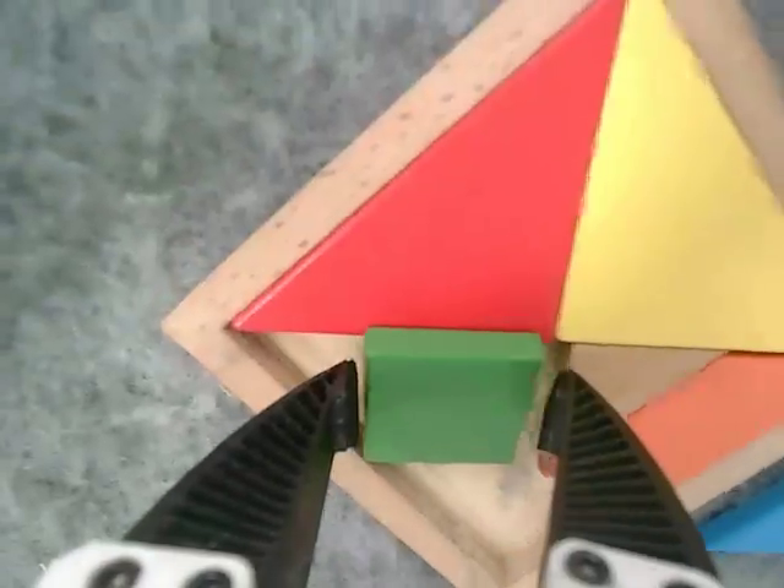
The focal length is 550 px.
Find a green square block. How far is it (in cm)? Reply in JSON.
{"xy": [452, 395], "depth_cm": 11.8}
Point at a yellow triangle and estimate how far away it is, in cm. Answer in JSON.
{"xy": [662, 221], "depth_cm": 10.9}
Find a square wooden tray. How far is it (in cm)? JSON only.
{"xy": [369, 183], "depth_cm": 10.8}
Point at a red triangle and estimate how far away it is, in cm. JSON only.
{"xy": [478, 208], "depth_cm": 10.8}
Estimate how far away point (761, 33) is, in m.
0.106
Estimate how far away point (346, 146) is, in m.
0.112
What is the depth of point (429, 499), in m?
0.142
